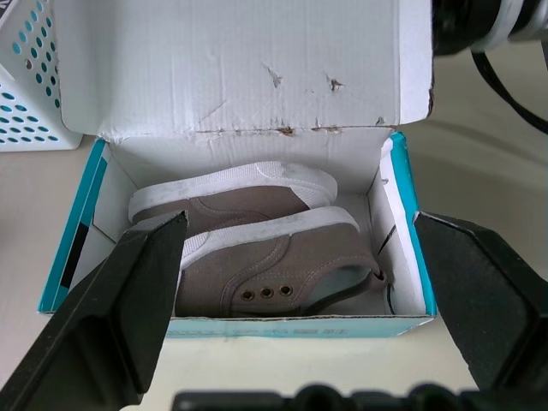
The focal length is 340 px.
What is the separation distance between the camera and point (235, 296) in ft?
0.653

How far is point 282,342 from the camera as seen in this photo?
8.61 inches

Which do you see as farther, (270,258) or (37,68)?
(37,68)

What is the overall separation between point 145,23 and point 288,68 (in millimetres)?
97

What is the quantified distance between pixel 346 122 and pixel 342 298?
0.362 feet

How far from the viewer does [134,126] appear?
0.220 meters

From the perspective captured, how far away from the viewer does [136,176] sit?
0.840 feet

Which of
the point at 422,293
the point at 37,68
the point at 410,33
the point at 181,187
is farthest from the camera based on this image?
the point at 37,68

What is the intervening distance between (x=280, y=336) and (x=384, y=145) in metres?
0.140

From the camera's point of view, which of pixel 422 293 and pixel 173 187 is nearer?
pixel 422 293

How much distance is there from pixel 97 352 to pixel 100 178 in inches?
7.03

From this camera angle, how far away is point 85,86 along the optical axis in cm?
21.6

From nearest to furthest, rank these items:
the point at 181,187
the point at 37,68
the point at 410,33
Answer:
the point at 410,33
the point at 181,187
the point at 37,68

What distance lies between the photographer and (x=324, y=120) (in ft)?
0.686

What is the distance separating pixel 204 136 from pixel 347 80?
9.7cm

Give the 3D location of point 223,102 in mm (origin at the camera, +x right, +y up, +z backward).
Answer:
(-32, 67, -215)

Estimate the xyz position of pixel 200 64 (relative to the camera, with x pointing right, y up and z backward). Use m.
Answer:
(-0.047, 0.091, -0.215)

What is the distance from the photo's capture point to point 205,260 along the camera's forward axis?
0.205 meters

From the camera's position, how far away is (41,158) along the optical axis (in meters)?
0.353

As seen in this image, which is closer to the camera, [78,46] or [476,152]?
[78,46]

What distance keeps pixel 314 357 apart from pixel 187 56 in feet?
0.683

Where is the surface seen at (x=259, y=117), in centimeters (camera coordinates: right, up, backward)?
(-0.9, 5.6, -21.4)

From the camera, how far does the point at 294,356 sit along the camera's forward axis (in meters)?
0.212
